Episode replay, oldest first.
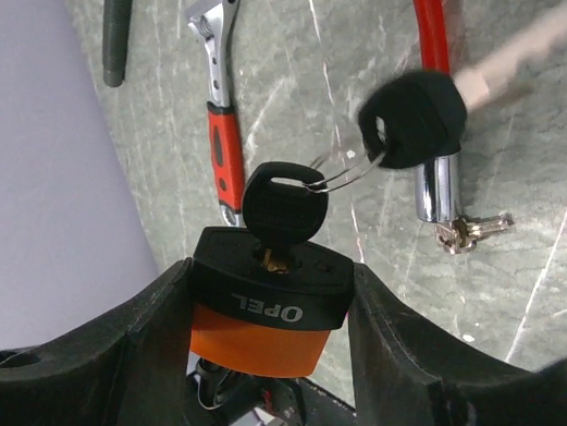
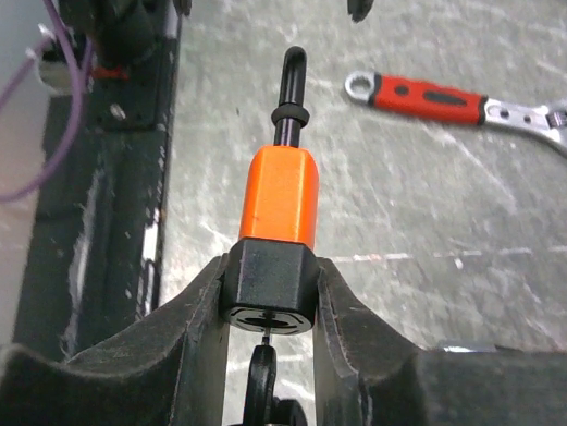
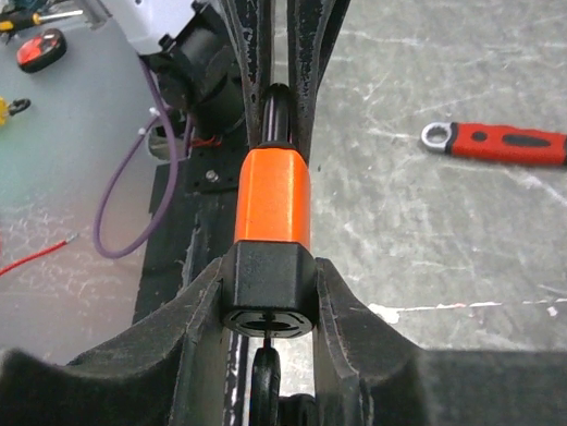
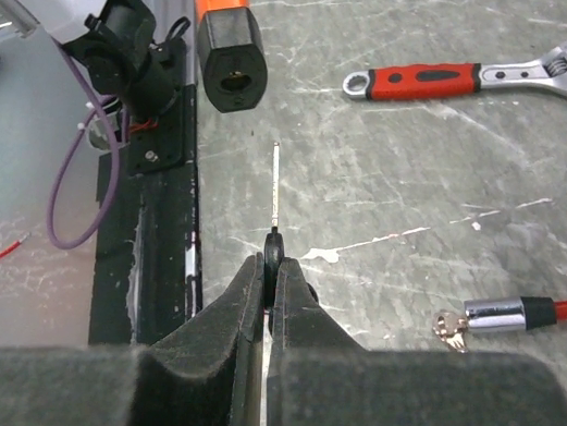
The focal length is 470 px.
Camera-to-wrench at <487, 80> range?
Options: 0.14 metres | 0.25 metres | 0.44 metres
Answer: 0.44 metres
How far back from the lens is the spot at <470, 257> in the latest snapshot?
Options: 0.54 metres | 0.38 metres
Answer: 0.38 metres
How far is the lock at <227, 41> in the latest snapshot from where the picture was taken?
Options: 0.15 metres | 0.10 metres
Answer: 0.15 metres
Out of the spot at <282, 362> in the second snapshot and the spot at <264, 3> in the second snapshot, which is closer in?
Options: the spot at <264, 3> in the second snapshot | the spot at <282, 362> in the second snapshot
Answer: the spot at <282, 362> in the second snapshot
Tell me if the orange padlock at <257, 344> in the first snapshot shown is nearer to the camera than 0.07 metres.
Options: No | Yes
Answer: No
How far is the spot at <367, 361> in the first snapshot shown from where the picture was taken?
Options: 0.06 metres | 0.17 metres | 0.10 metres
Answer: 0.10 metres
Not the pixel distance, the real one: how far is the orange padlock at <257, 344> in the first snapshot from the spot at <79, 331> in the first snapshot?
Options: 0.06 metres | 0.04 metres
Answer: 0.06 metres
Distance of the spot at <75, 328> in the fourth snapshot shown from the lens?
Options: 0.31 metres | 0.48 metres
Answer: 0.48 metres
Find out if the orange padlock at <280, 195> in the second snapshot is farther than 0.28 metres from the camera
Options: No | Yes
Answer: No
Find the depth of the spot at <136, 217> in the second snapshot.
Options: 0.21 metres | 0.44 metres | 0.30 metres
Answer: 0.44 metres
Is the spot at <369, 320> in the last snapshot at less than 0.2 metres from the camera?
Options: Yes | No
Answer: No
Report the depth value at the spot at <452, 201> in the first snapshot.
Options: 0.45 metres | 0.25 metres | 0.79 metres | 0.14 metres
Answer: 0.25 metres
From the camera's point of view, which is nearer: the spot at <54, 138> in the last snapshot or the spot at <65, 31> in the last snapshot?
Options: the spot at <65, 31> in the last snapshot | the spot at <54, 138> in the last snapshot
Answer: the spot at <65, 31> in the last snapshot
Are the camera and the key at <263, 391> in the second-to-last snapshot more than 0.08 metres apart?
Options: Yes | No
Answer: Yes
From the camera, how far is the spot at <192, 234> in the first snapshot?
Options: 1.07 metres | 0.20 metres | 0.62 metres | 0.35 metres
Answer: 0.62 metres
